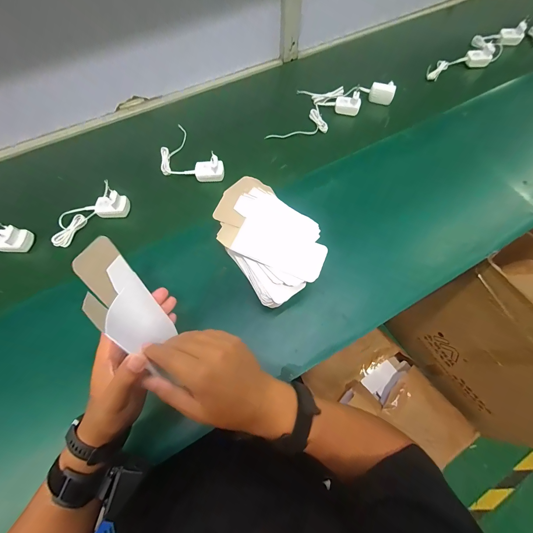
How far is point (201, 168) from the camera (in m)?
0.57
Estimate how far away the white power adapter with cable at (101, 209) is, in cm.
52.6
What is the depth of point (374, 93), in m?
0.68
